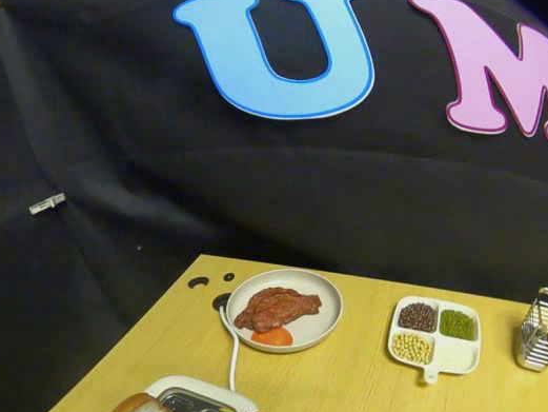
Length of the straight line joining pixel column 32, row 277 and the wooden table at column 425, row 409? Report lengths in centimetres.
about 87.6 cm
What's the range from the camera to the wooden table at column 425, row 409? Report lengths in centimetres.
about 36.0 cm
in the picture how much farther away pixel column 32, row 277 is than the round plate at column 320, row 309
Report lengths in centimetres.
about 9.3 cm
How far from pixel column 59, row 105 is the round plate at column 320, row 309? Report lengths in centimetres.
about 78.9 cm
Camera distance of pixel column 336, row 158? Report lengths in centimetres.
about 62.0 cm
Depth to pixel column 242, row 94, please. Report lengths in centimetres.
about 61.1 cm
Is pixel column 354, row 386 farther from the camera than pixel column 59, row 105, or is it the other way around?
pixel column 59, row 105
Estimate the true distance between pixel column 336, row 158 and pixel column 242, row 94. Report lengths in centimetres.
about 20.9 cm
